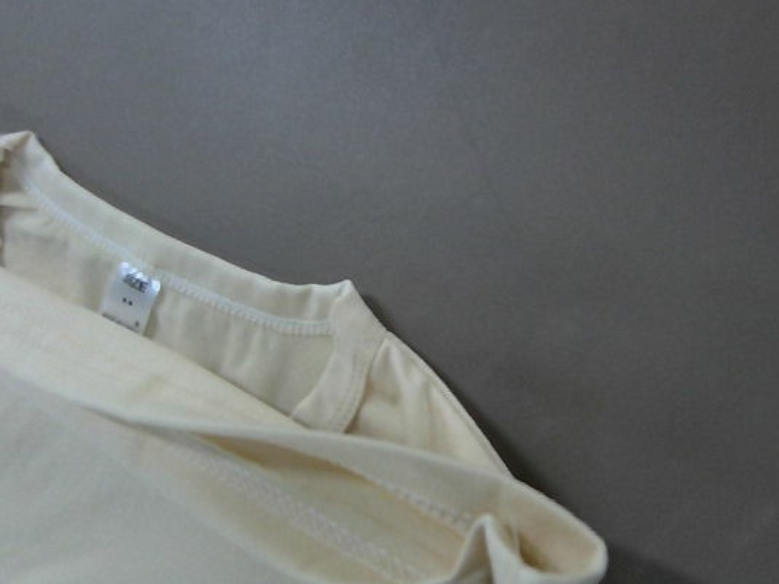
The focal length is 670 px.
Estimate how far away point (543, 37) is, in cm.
22.7
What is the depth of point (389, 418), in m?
0.220
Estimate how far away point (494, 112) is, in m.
0.229
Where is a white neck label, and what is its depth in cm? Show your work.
Position in the image: (131, 294)
Opposite edges: (119, 322), (143, 274)
Apparent span = sqrt((143 - 119)^2 + (322 - 274)^2) = 54 px
True span ≈ 2.0 cm
Distance from the camera = focal length * true span / apparent span = 670 * 2.0 / 54 = 24.8 cm
